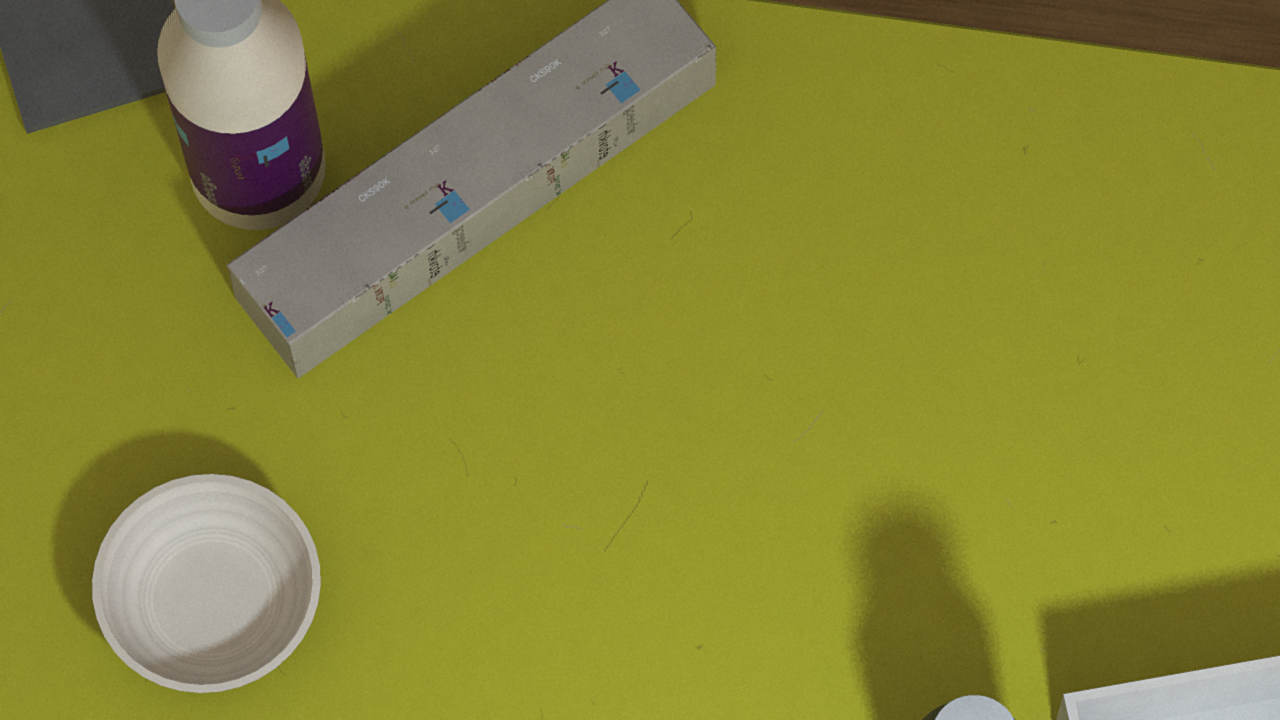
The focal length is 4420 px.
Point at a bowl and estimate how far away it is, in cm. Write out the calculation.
Position in the image: (206, 583)
Opposite edges: (126, 663), (286, 503)
Apparent size = √((286 - 126)² + (663 - 503)²) = 226 px
Physical size ≈ 8.3 cm
Distance = focal length × physical size / apparent size = 4420 × 8.3 / 226 = 162.3 cm
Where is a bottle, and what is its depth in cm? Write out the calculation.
Position in the image: (243, 109)
Opposite edges: (175, 123), (312, 96)
Apparent size = √((312 - 175)² + (123 - 96)²) = 140 px
Physical size ≈ 5.1 cm
Distance = focal length × physical size / apparent size = 4420 × 5.1 / 140 = 161.0 cm
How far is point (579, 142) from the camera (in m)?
1.668
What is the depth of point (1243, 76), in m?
1.715
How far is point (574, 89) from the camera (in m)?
1.675
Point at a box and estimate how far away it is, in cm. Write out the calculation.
Position in the image: (471, 176)
Opposite edges: (257, 325), (692, 19)
Apparent size = √((692 - 257)² + (325 - 19)²) = 532 px
Physical size ≈ 20.2 cm
Distance = focal length × physical size / apparent size = 4420 × 20.2 / 532 = 167.8 cm
